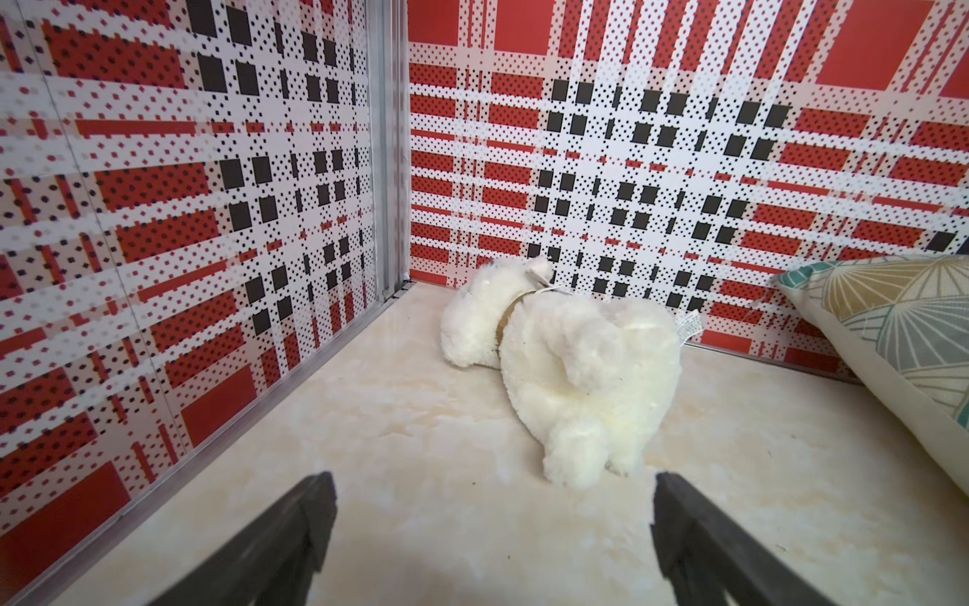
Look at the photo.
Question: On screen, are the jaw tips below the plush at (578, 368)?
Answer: yep

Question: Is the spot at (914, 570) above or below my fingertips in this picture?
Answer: below

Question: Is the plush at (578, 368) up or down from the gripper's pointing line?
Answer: down

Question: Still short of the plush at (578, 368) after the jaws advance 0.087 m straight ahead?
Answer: yep

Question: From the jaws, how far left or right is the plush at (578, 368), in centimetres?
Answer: right 5.8 cm

